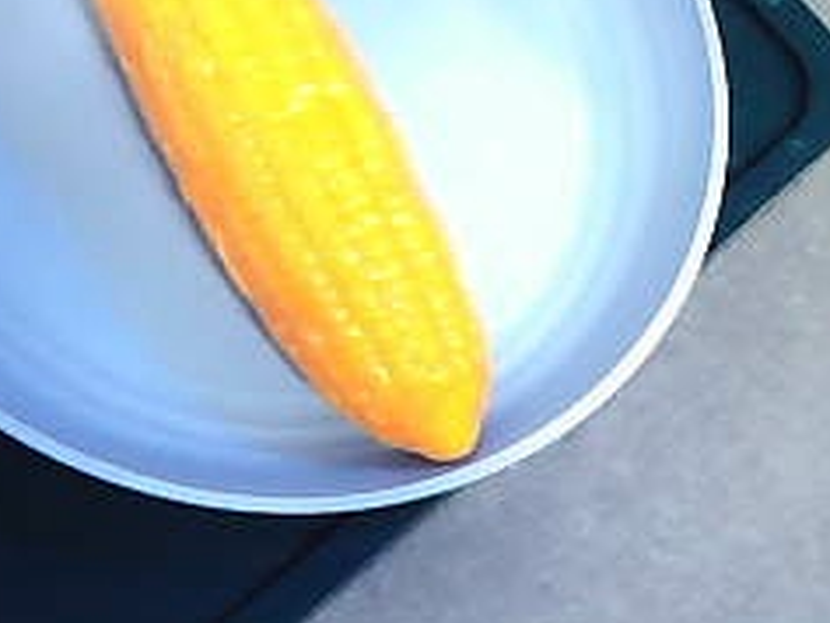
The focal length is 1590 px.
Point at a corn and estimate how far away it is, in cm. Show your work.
Pixel: (285, 145)
Endpoints: (193, 218), (386, 111)
Size in the image = √((386 − 193)² + (218 − 111)²) = 221 px
Real size ≈ 4.7 cm
Depth = focal length × real size ÷ size in the image = 1590 × 4.7 ÷ 221 = 33.8 cm
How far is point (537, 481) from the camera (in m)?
0.366
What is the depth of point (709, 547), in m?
0.372
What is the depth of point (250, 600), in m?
0.336
